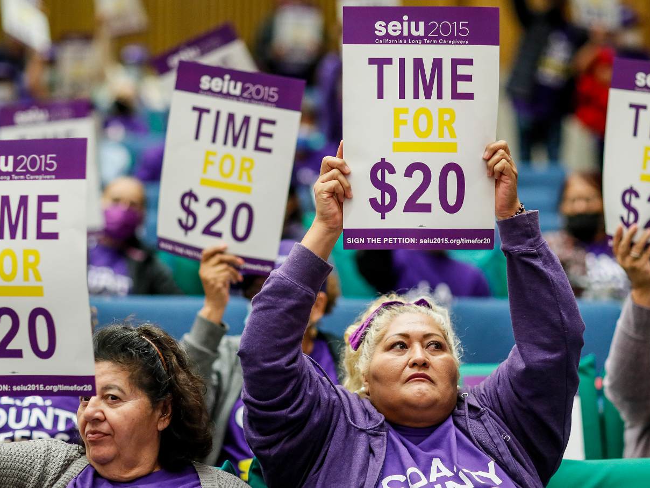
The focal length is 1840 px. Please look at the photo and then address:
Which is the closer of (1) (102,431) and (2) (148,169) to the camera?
(1) (102,431)

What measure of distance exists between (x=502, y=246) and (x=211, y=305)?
1560 mm

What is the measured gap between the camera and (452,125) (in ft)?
14.4

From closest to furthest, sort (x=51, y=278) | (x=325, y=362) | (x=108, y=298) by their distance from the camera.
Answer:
1. (x=51, y=278)
2. (x=325, y=362)
3. (x=108, y=298)

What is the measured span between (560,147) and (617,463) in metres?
11.0

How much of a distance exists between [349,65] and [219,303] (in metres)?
1.46

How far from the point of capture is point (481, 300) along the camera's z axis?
7.64 metres

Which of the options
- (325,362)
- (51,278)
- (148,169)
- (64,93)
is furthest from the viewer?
(64,93)

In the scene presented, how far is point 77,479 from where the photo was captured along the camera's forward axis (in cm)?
427

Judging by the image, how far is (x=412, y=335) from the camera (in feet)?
14.8

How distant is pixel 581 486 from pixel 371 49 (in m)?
1.22

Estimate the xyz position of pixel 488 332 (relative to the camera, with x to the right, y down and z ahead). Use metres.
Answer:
(0.66, 0.36, 7.46)

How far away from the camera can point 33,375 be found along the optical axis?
396cm

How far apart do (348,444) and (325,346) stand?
1.75 meters

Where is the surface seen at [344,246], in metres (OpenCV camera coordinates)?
(0.05, 0.01, 4.19)

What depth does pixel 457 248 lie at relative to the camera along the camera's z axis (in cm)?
435

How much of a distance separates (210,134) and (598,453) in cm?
168

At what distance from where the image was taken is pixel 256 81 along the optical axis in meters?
5.93

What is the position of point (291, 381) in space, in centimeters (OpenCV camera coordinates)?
(-8, 30, 407)

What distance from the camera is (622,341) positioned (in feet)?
18.1

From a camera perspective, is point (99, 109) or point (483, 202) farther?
point (99, 109)

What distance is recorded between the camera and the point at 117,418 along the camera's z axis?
13.8ft

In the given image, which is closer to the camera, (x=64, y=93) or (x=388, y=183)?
(x=388, y=183)
